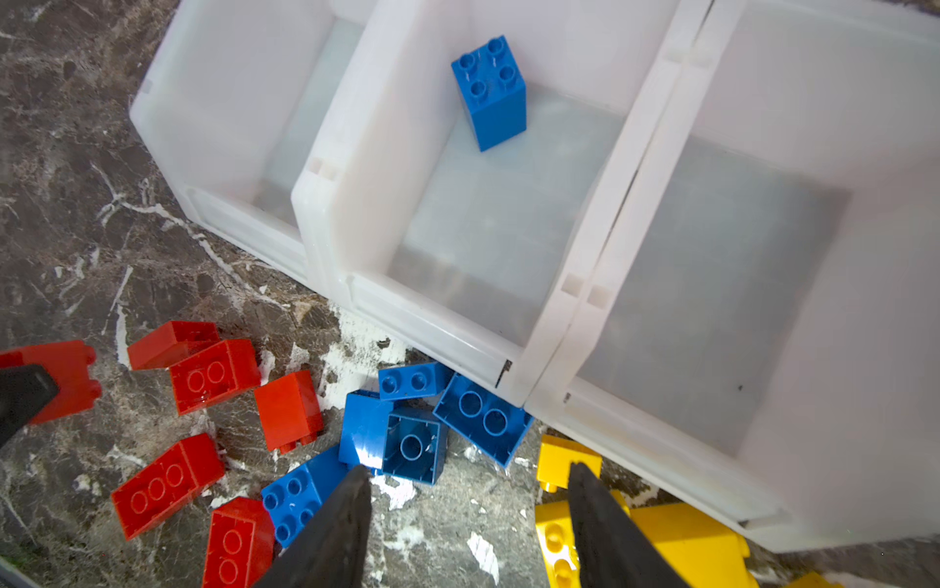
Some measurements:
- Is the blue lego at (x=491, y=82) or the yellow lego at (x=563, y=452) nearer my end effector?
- the yellow lego
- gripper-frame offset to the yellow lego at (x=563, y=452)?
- right 5.2 cm, then down 6.2 cm, then forward 5.9 cm
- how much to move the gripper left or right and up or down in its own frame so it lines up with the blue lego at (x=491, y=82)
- right 1.5 cm, then up 10.2 cm
